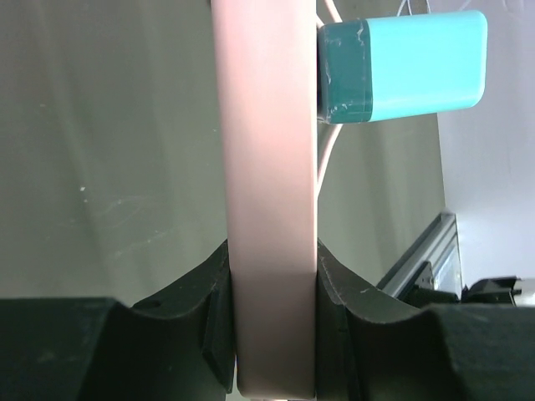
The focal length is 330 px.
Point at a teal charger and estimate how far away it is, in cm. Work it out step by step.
Location: (393, 67)
Endpoints: (318, 74), (485, 60)
Size in the image = √((485 − 318)² + (74 − 60)²) = 168 px
Actual size ≈ 4.5 cm
Depth = focal length × actual size / size in the image = 330 × 4.5 / 168 = 8.8 cm
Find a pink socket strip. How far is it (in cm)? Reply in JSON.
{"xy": [264, 37], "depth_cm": 8.1}
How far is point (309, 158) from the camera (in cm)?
8.9
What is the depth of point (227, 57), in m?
0.083
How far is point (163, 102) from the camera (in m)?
0.210
